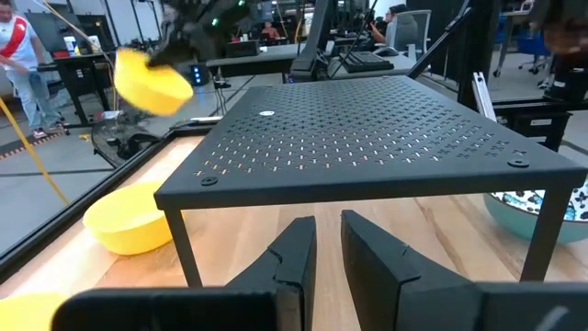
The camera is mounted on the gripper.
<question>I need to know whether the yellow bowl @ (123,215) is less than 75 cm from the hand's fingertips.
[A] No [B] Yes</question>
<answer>[B]</answer>
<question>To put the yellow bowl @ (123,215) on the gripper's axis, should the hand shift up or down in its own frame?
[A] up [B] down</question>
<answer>[B]</answer>
